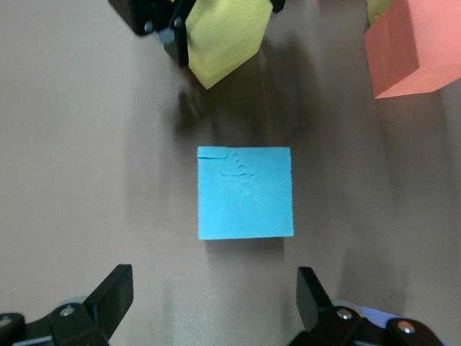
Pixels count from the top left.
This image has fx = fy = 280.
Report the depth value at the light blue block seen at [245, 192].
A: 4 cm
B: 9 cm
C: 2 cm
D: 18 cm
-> D
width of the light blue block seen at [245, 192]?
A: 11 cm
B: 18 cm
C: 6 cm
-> C
